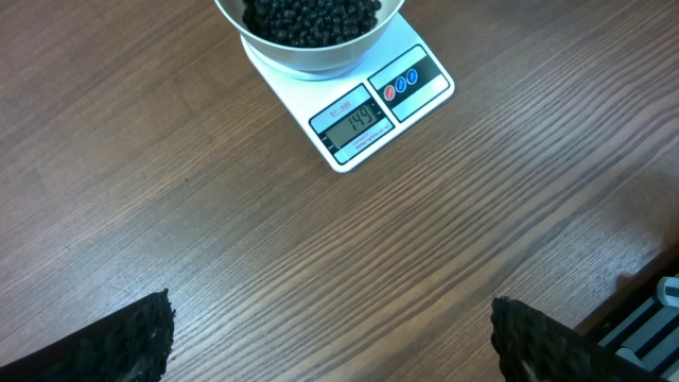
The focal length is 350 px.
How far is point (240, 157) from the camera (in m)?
0.347
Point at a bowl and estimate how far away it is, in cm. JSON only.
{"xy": [337, 56], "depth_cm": 27.5}
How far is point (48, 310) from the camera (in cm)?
32.2
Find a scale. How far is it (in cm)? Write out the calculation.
Position in the image: (357, 104)
Edges: (290, 110), (406, 22)
Span in pixels = √((406 - 290)² + (110 - 22)²) = 146 px
True span ≈ 15.0 cm
Distance from the camera = focal length · true span / span in pixels = 350 · 15.0 / 146 = 36.0 cm
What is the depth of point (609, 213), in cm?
34.1
